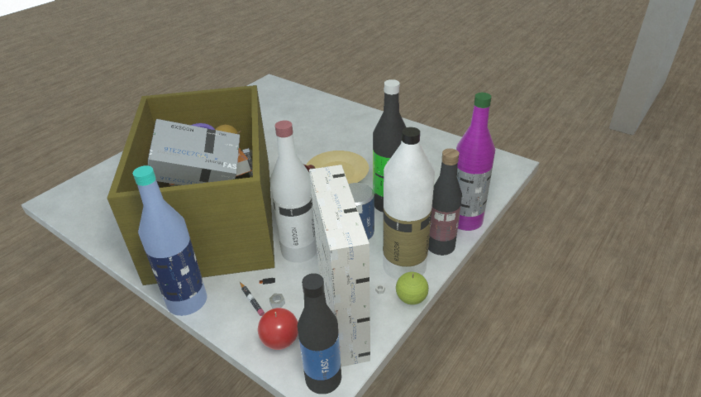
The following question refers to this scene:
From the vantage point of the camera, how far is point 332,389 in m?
0.829

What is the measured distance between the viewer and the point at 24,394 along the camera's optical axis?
158.5 cm

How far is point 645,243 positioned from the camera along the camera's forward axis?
2.012 meters

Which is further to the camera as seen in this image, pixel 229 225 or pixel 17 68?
pixel 17 68

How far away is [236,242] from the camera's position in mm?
994

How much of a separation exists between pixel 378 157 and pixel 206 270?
0.417 metres

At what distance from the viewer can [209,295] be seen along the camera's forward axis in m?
0.999

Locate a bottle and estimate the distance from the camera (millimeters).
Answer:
[407,207], 897 millimeters

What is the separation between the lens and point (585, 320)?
1736mm

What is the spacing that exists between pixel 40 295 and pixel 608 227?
2.191 meters

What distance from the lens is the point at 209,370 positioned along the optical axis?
163.1cm

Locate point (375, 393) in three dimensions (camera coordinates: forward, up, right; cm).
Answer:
(155.2, -58.1, 7.5)

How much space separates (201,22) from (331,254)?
12.630 ft

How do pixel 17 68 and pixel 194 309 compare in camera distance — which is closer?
pixel 194 309

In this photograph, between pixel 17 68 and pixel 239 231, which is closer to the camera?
pixel 239 231

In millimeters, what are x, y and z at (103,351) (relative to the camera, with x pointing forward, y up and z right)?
(1696, -501, -805)

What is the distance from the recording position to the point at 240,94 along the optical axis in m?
1.204

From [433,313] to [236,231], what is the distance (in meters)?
0.999
